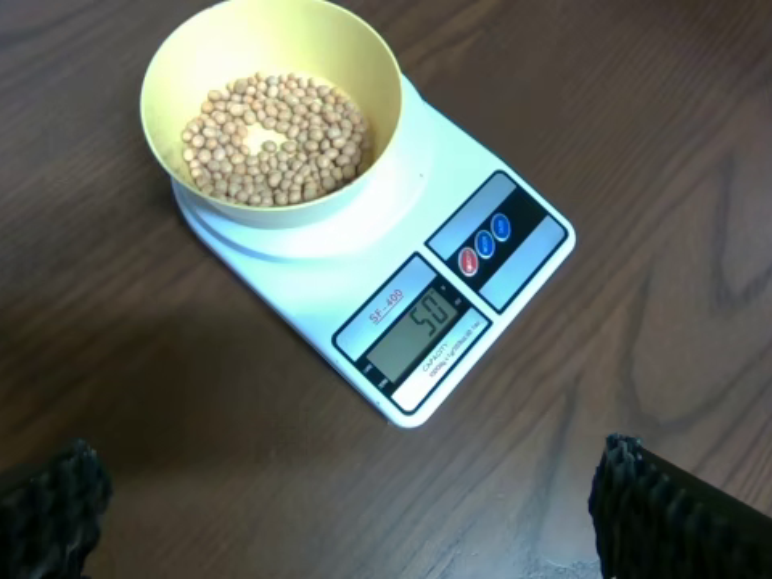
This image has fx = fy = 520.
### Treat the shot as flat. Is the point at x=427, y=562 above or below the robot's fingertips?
below

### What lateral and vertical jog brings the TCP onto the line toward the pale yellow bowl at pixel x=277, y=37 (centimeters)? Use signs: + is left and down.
+4.1, -7.1

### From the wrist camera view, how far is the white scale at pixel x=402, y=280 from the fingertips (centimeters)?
18.5

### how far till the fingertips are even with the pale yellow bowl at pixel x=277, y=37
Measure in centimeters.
23.8

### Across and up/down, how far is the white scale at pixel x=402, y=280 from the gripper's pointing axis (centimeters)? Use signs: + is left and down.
-2.6, +4.4

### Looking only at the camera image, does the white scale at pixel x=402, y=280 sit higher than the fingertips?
yes

